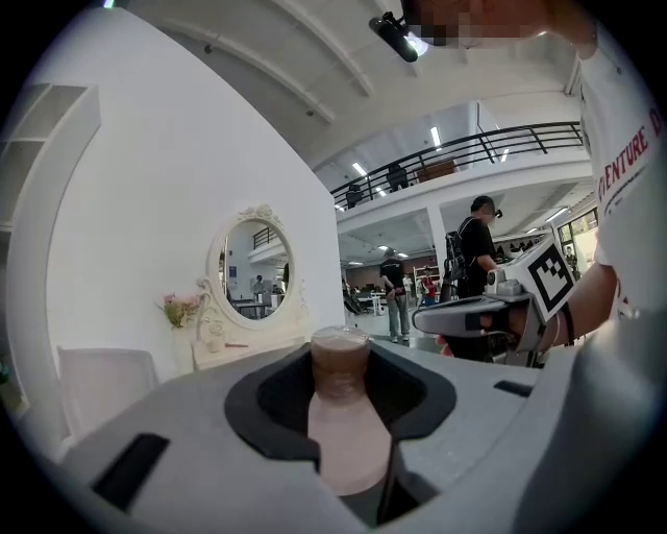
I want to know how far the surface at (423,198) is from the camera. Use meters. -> Roughly 2.501 meters.
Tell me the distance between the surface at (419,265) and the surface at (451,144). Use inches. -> It's about 160.0 inches.
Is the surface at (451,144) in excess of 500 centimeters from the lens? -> no
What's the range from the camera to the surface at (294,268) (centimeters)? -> It's 102.8 centimeters away.
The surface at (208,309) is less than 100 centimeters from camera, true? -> yes
